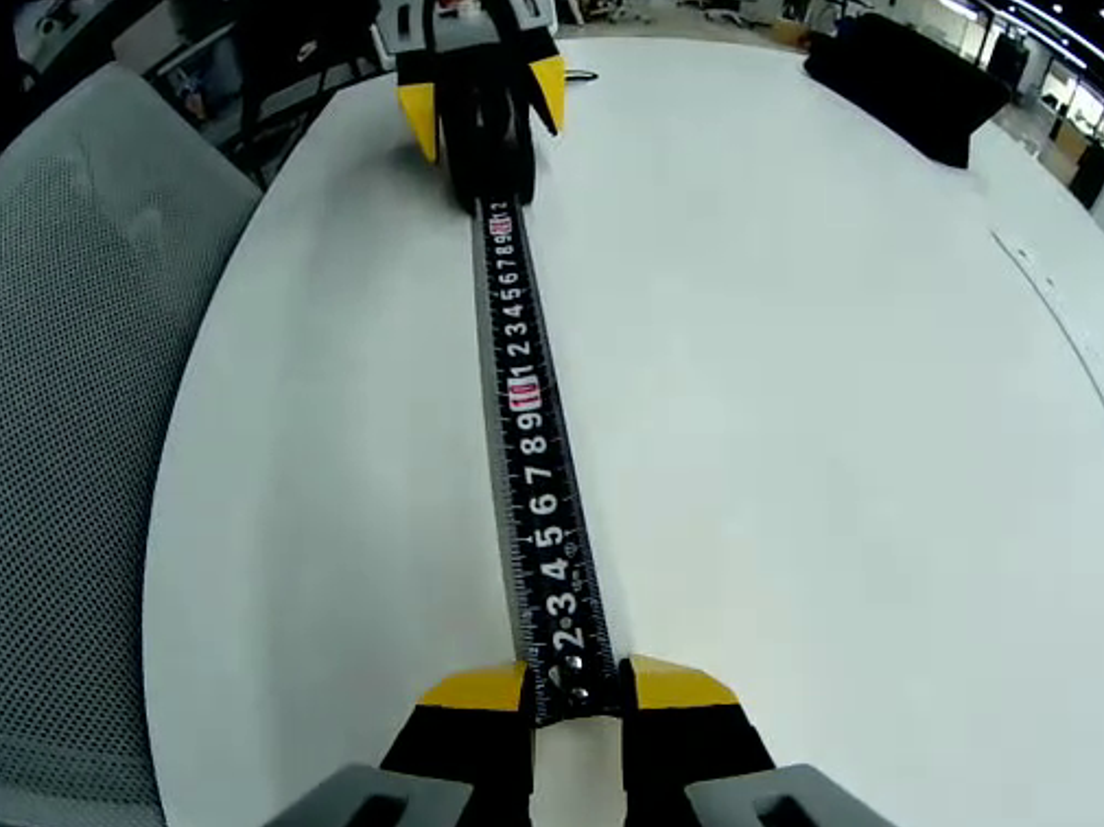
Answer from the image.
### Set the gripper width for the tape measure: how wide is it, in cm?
My estimate is 2.6cm.

